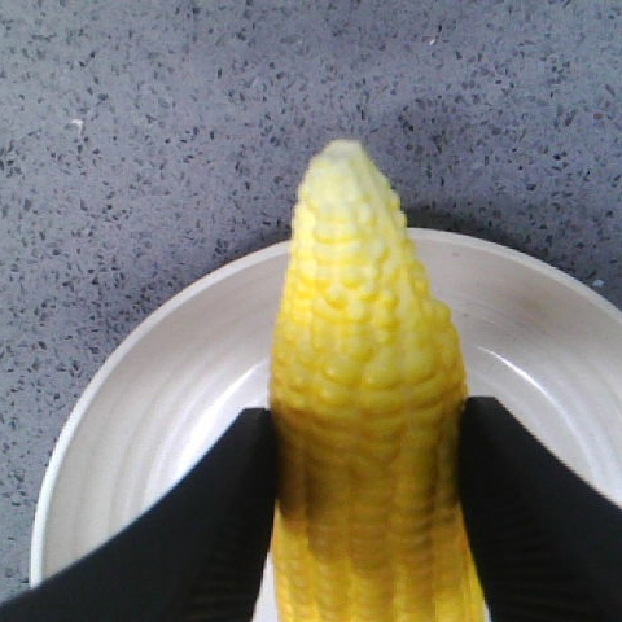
Compute the depth of the corn near (367, 375) in camera coordinates. Reply in plain English.
The camera is 10.4 centimeters from the corn near (367, 375).
The gripper should point straight at the corn near (367, 375). How far must it move in each in-plane direction? Reply in plain English.
Move the gripper 0.0 centimeters right and 2.0 centimeters up.
